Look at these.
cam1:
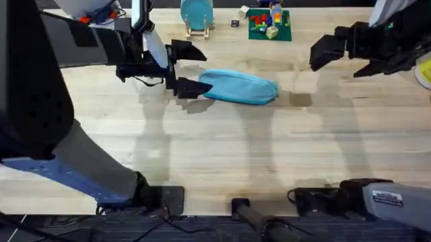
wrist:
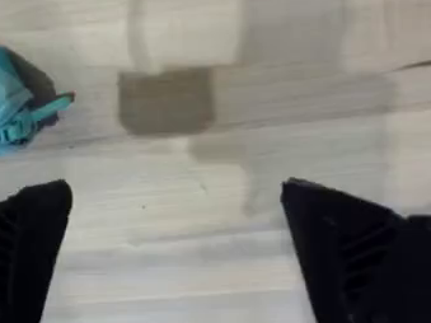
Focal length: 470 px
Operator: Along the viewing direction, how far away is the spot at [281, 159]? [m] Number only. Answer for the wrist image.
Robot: 0.362
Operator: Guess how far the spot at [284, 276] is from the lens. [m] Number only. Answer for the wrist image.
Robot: 0.398
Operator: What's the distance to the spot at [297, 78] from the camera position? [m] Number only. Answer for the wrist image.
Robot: 0.340
